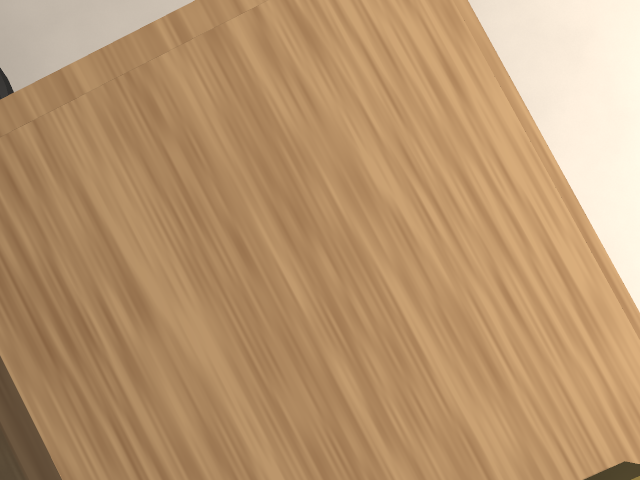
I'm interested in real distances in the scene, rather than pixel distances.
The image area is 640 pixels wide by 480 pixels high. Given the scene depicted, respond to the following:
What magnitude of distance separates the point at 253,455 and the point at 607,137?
52.9 cm

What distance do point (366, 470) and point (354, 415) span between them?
1.6 centimetres

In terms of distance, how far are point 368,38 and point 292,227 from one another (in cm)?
6.2

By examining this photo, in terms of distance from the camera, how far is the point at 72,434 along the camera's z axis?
0.415 m

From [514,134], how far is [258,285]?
0.089 meters

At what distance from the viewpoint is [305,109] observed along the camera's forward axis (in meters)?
0.425

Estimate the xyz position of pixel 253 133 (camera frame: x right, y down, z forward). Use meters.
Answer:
(-0.020, -0.032, 0.425)

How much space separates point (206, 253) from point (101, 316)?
0.118 ft

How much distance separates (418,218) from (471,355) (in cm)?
4.3

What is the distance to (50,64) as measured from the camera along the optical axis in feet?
2.925

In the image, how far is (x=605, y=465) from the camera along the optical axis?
0.414 metres

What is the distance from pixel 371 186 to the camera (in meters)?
0.423

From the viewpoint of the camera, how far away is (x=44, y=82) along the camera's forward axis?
0.426 m

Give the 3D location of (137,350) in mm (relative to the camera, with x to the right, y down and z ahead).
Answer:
(-54, 33, 417)

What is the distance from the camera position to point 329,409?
0.415m

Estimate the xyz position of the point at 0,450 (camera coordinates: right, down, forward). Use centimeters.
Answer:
(-13.3, 8.7, 58.7)

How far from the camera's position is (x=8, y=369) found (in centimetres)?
41.7

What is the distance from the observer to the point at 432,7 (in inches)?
16.89
